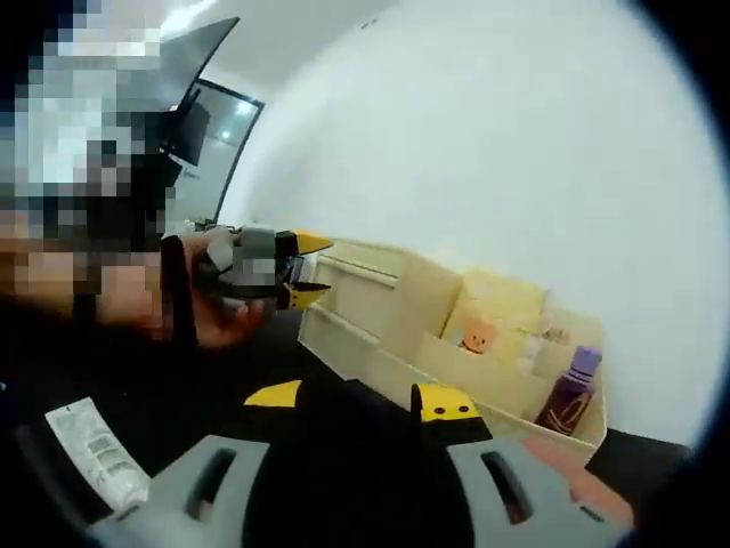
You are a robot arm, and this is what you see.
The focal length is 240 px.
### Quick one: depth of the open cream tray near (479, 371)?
About 20.2cm

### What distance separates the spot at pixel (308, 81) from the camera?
About 117.7cm

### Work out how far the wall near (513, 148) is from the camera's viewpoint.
About 33.1cm

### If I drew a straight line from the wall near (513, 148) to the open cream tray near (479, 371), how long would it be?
About 38.0cm

